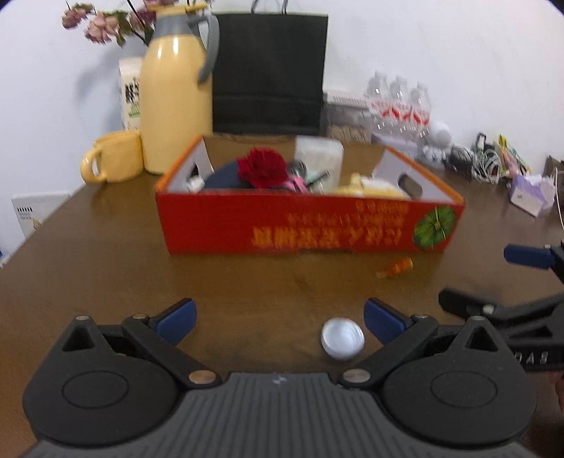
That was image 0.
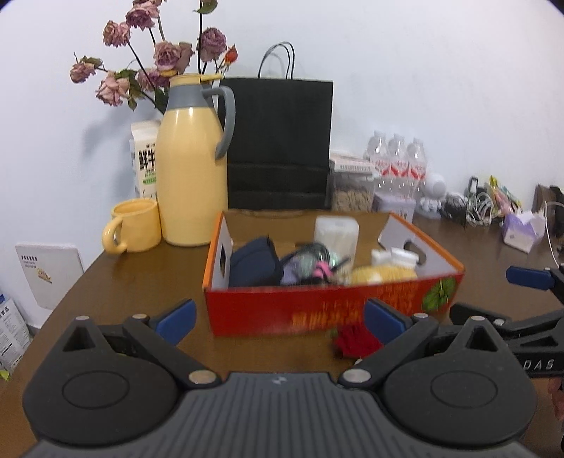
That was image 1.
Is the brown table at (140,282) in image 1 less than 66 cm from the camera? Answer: yes
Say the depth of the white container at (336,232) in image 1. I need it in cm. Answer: About 37.4 cm.
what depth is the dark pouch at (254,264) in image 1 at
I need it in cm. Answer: I'd estimate 32.5 cm.
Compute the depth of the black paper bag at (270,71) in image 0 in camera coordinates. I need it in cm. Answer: Depth: 47.1 cm.
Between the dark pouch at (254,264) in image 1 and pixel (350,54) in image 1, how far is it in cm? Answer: approx 61.3 cm
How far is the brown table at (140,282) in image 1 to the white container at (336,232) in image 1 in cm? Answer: The distance is about 30.5 cm.
